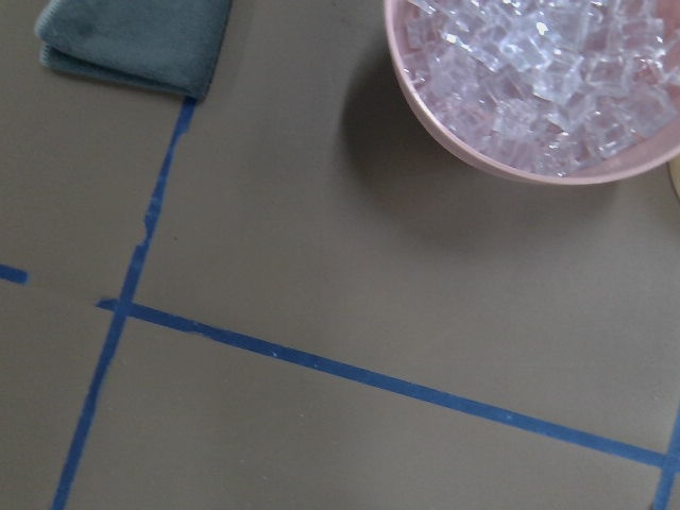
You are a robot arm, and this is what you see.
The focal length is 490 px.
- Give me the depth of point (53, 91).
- ~0.357 metres
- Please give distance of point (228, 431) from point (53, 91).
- ~0.276 metres
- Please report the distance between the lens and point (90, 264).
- ~0.350 metres
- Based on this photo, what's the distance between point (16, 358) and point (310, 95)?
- ~0.281 metres
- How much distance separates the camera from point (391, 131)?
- ~0.356 metres
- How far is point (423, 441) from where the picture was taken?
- ~0.343 metres
